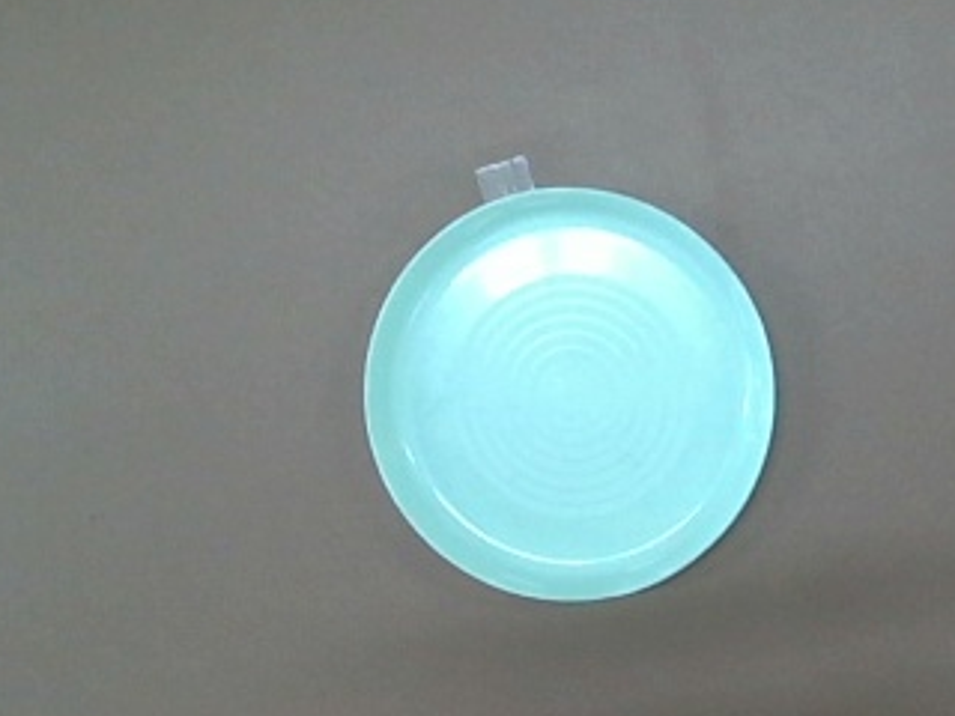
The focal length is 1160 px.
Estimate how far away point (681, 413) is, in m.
0.525
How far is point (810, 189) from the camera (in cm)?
51.3
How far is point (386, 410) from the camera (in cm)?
52.8
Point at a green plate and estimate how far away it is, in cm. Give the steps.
Position in the image: (571, 395)
Opposite edges: (455, 566), (684, 224)
Span in the image = sqrt((684 - 455)^2 + (566 - 224)^2) = 412 px
Physical span ≈ 18.7 cm
Depth = focal length * physical span / span in the image = 1160 * 18.7 / 412 = 52.7 cm
